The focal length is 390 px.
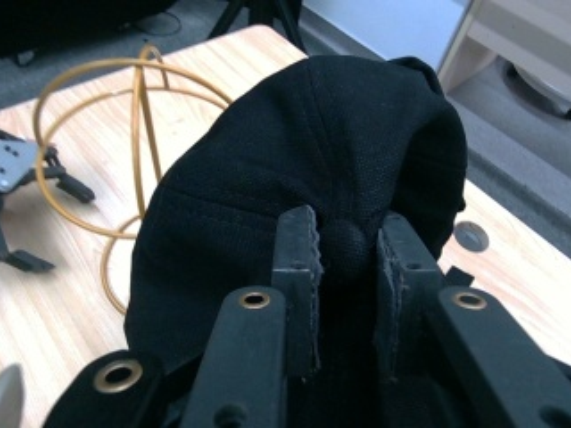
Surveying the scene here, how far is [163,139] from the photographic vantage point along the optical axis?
1.826ft

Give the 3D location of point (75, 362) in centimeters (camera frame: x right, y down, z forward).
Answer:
(-19.8, 14.1, 37.6)

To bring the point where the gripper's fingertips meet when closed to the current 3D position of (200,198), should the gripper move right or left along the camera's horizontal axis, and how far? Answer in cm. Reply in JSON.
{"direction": "left", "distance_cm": 4.2}

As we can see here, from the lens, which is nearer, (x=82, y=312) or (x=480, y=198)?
(x=82, y=312)

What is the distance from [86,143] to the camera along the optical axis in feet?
1.762

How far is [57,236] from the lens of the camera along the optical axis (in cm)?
45.1

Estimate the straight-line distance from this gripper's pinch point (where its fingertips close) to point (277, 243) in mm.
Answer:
27

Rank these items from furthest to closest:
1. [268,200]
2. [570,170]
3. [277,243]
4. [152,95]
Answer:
[570,170] > [152,95] > [268,200] > [277,243]

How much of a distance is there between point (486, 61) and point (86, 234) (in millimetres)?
1946

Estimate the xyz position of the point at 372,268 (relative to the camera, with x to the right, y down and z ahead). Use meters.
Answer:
(0.023, 0.014, 0.102)

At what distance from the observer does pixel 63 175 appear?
1.486 ft

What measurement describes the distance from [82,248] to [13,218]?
9.3 centimetres

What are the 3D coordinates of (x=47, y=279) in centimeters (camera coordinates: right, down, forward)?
(-25.1, 6.9, 42.0)

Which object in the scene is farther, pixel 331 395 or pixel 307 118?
pixel 307 118

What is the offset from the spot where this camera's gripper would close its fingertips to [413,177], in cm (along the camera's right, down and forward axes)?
(4.2, -2.3, 5.8)

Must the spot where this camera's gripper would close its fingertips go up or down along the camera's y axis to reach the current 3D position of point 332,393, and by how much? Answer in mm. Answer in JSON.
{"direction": "down", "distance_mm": 38}

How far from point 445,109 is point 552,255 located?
0.473 metres

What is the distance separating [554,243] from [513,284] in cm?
103.4

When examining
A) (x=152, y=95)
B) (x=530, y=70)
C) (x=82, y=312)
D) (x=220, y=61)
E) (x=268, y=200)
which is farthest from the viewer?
(x=530, y=70)

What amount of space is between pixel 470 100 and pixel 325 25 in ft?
2.447

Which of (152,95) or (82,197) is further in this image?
(152,95)

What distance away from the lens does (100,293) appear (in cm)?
41.7

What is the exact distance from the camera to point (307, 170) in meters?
0.123

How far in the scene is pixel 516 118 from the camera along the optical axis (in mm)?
1654

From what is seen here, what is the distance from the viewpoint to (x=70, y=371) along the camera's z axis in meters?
0.371

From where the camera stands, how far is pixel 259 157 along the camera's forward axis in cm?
12.9
